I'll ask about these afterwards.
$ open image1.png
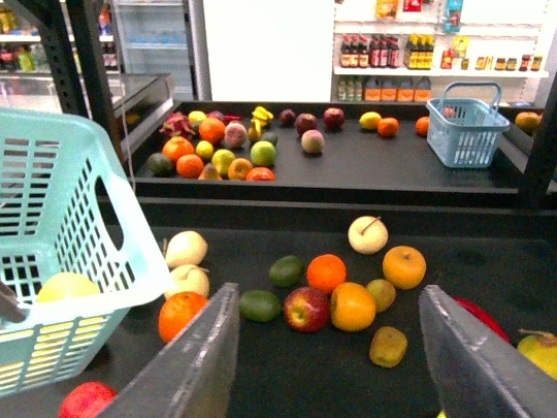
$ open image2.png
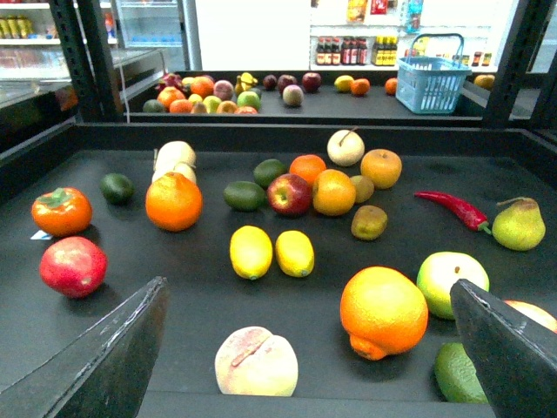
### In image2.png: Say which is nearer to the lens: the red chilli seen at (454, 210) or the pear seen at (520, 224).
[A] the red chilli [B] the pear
[B] the pear

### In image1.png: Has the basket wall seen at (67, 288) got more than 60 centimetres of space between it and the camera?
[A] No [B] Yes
[A] No

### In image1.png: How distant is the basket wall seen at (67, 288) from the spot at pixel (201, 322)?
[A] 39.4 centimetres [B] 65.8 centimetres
[A] 39.4 centimetres

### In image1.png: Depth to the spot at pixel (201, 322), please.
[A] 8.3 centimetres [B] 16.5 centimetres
[A] 8.3 centimetres

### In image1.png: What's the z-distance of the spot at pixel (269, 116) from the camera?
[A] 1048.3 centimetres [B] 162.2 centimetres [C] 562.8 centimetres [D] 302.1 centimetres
[B] 162.2 centimetres

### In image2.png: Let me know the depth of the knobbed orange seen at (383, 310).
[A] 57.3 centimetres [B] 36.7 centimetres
[B] 36.7 centimetres

